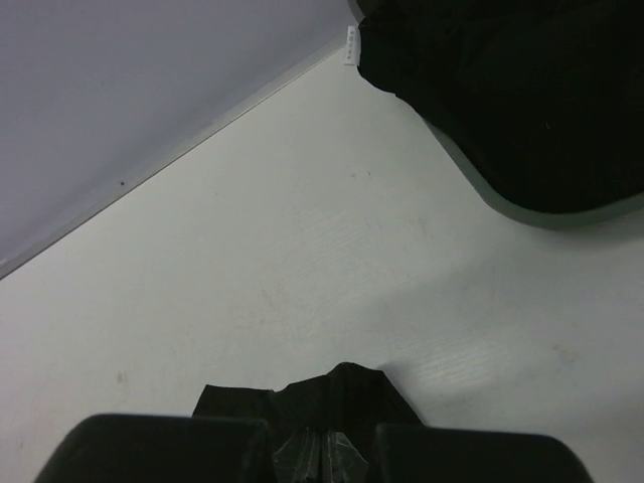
<question>I want to know how far pixel x=190, y=405 is from the camera. A rough figure will do. Reply in plain English.</question>
<answer>Around 38 cm.</answer>
<question>Pixel x=446, y=378 — depth? A rough figure will do. Reply in plain English.</question>
<answer>Roughly 29 cm.</answer>
<question>Which of these is closer to the viewer: pixel x=219, y=104 or pixel x=406, y=293? Reply in plain English.</question>
<answer>Pixel x=406, y=293.</answer>
<question>Work out how far pixel x=139, y=242 is from the camera's viewpoint. A rough figure will do. Reply in plain English.</question>
<answer>Its depth is about 46 cm.</answer>
<question>depth of pixel x=156, y=289
A rough figure will do. Reply in plain English.</question>
<answer>About 43 cm.</answer>
<question>How far into the scene is pixel x=461, y=280, counting from the camera? A rough figure will do. Reply in plain English.</question>
<answer>30 cm, roughly.</answer>
